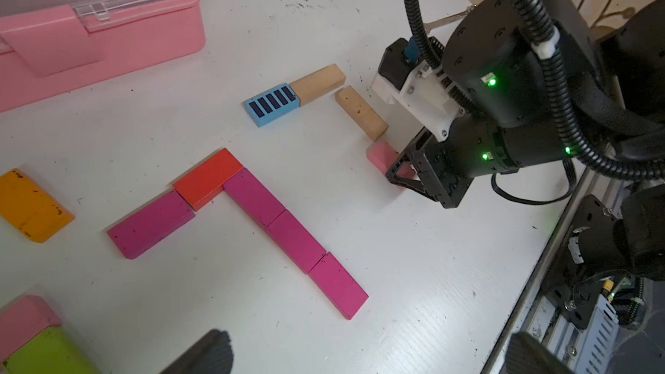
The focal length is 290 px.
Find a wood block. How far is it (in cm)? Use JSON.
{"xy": [317, 80], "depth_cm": 37.2}
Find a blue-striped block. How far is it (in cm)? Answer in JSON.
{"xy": [272, 104], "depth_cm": 33.6}
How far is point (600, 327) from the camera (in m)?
0.37
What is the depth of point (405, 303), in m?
0.31
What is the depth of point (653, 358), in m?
0.37
